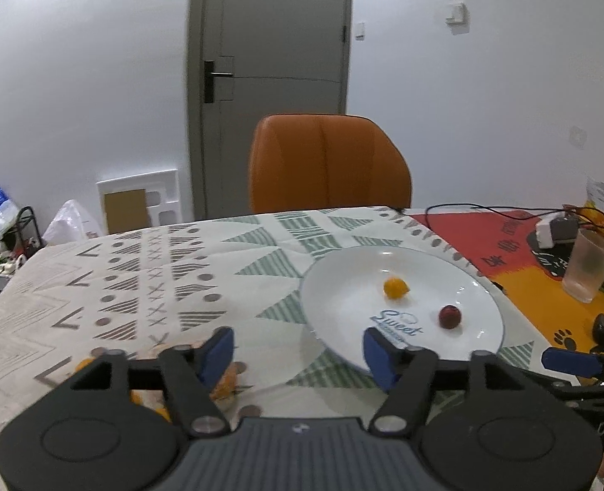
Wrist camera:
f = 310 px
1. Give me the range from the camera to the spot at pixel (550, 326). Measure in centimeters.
30.5 centimeters
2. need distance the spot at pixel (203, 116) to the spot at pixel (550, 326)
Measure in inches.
65.0 inches
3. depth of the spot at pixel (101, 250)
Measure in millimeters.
410 millimeters
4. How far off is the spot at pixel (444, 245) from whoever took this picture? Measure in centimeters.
43.3 centimeters
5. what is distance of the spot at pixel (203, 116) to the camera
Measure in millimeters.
1480 millimeters
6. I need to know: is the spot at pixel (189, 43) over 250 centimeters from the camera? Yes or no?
no
